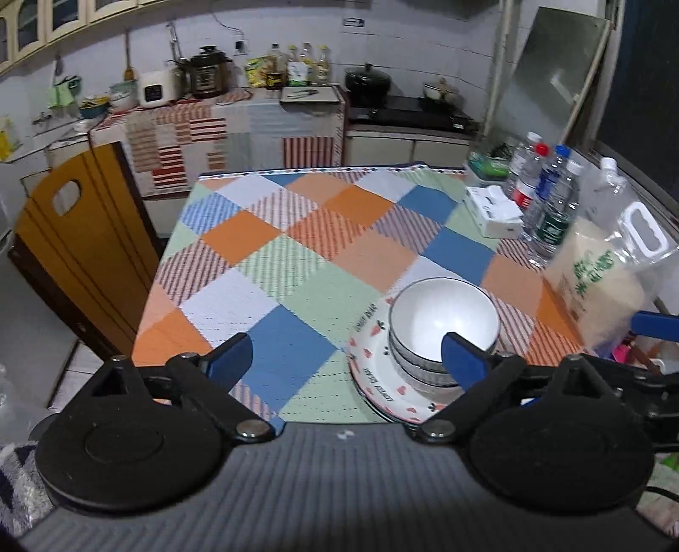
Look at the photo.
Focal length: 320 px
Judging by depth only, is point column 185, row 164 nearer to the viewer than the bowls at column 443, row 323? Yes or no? no
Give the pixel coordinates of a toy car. no toy car in this image
